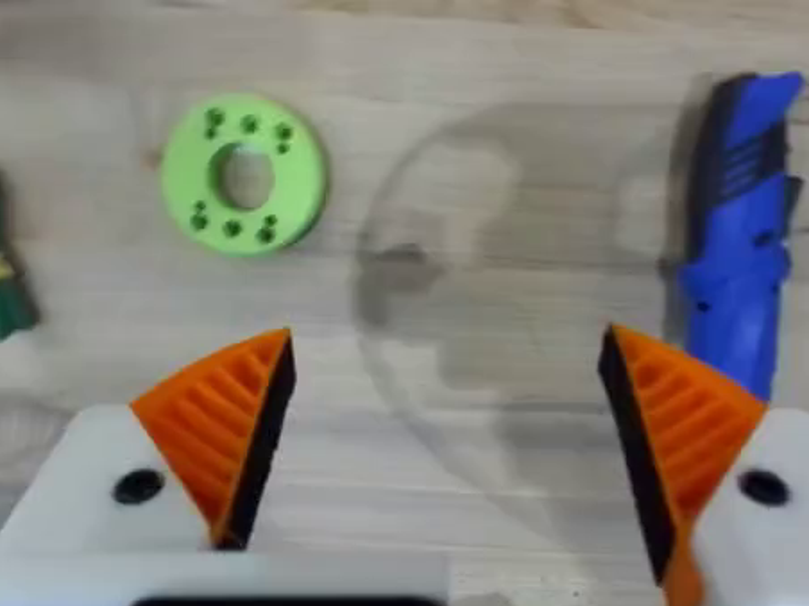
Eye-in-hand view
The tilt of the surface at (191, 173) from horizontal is 3°.
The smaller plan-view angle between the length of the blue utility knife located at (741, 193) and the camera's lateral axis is 90°.
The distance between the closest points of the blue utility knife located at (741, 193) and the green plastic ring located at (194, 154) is 8 inches.
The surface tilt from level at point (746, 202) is 6°.
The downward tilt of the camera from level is 80°.
